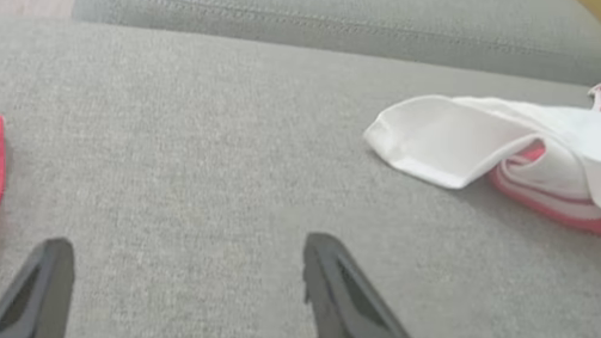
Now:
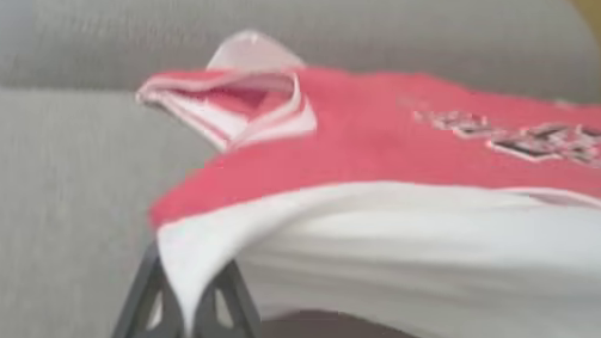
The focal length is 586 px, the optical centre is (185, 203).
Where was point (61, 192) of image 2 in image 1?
[124, 53]
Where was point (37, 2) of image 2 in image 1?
out of view
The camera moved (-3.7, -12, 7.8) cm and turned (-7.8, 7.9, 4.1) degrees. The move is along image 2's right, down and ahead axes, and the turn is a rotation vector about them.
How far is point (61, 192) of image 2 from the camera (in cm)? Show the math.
In image 1: (124, 53)
Lens distortion: small
Without the rotation = (124, 53) rotated by (7.8, -7.9, -4.1) degrees = (21, -33)
Parallax in y = -33 - 192 = -225 px
Pixels from centre = -33 - 203 = -236 px
Depth = (focal length * move down - pixels from centre * move ahead) / parallax = (586 * (-12) - (-236) * 7.8) / (-225) = (-7032 - (-1840.8)) / (-225) = -5191.2 / (-225) = 23.1 cm
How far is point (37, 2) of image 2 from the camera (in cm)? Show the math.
In image 1: out of view, so can't triangulate
Depth ~ 40.3 cm
